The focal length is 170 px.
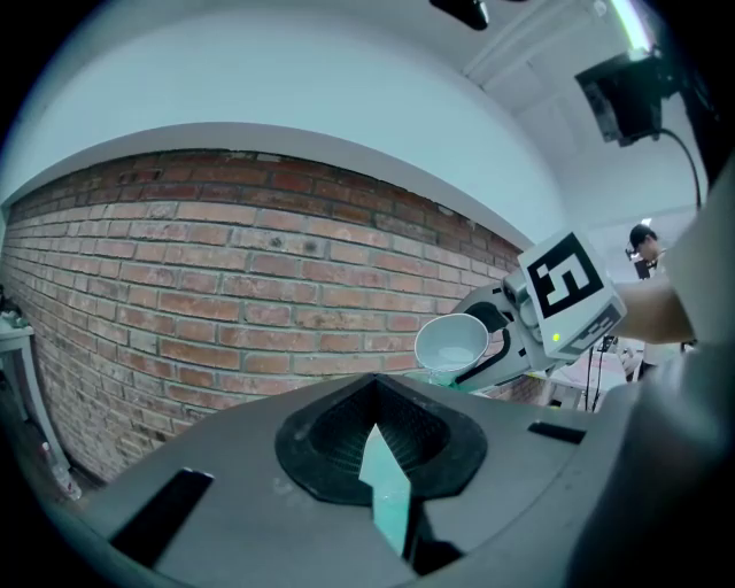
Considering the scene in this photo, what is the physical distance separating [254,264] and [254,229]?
86 mm

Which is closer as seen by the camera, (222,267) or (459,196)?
(222,267)

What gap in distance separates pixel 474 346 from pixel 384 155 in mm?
421

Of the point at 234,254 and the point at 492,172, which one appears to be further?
the point at 492,172

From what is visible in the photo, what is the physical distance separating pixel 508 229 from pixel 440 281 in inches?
15.14

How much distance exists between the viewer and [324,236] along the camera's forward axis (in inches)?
16.20

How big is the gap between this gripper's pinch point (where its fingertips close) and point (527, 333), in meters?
0.13

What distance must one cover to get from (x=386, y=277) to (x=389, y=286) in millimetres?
27

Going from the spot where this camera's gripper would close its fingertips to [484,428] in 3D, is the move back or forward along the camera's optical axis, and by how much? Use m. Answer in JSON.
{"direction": "back", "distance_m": 0.066}

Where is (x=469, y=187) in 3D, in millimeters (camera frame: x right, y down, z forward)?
(295, -317, 436)

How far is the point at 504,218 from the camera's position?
50.6cm

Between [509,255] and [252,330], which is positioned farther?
[509,255]

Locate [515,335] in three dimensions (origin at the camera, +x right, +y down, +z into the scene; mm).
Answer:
(135, 41, 133)

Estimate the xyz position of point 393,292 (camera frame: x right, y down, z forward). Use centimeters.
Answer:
(6.1, 0.0, 47.7)

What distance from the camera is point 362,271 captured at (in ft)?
1.46

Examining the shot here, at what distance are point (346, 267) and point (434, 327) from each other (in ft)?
0.97

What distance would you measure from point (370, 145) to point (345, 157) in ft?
0.23

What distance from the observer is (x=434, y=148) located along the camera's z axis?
394 mm

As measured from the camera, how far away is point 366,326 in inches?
17.44

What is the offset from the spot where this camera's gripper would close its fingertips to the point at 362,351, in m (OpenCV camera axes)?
(-0.031, 0.102, 0.326)

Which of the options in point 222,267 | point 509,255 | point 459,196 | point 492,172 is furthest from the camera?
point 509,255

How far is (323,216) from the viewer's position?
411 mm

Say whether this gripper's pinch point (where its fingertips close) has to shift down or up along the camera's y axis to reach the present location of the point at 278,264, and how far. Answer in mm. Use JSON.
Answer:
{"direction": "up", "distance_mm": 118}

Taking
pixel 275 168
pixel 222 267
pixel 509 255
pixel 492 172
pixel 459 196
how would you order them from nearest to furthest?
pixel 222 267
pixel 275 168
pixel 459 196
pixel 492 172
pixel 509 255

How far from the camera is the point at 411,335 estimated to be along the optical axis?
49.4 centimetres

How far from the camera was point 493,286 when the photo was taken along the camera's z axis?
0.17 m

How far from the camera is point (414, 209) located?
1.691 feet
